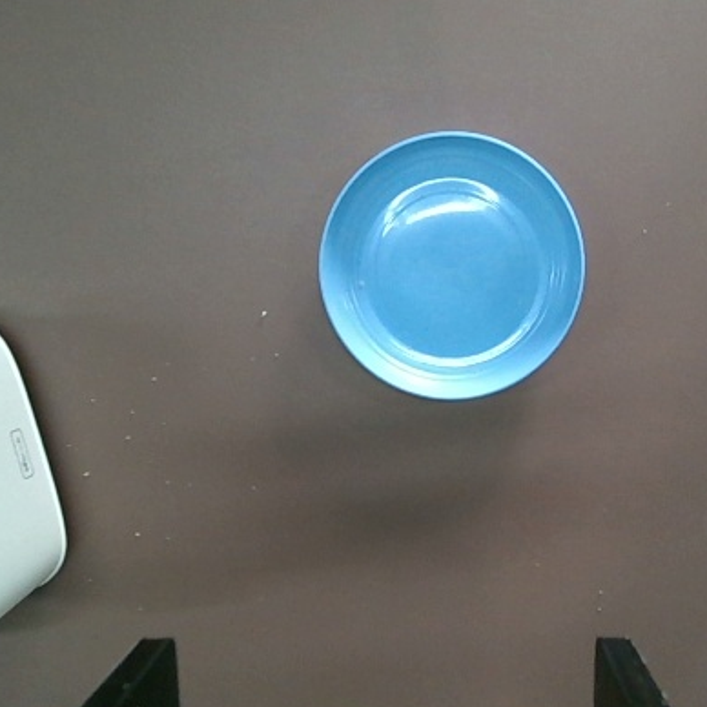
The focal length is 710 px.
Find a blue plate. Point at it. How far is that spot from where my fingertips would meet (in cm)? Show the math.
Where the fingertips would meet: pixel (390, 652), depth ~ 16.4 cm
Blue plate: pixel (450, 257), depth ~ 54.3 cm
Forward = object depth - fingertip depth = 54.3 - 16.4 = 37.9 cm
Right of the fingertips ~ 2.3 cm
Down from the fingertips ~ -16.0 cm
Total distance = sqrt(forward**2 + right**2 + down**2) = sqrt(37.9**2 + 2.3**2 + (-16.0)**2) = 41.2 cm
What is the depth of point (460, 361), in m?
0.553
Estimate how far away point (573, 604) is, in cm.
60.5
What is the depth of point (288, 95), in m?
0.524
